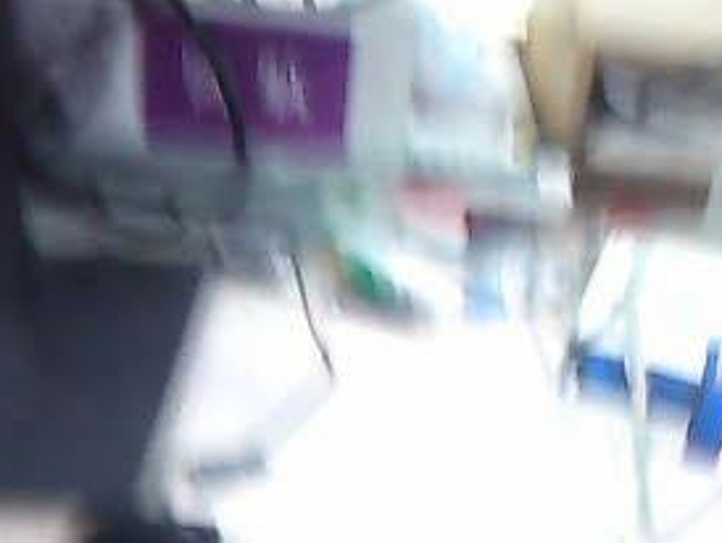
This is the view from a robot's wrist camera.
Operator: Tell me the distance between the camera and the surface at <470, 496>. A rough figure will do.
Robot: 58 cm
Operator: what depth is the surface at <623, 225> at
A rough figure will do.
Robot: 80 cm
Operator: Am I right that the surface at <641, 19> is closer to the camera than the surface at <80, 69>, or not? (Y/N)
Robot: N
